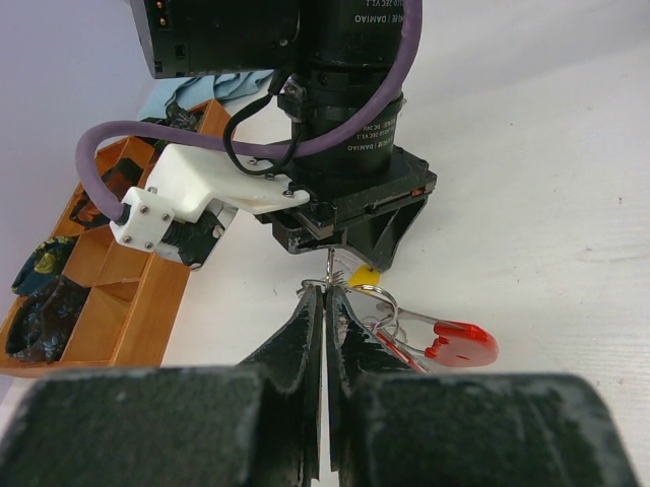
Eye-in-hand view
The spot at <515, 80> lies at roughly 34.0cm from the camera.
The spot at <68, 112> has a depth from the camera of 60.6cm.
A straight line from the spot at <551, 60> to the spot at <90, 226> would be 52.5cm long.
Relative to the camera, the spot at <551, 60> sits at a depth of 33.2cm.
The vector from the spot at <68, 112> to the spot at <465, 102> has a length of 58.9cm.
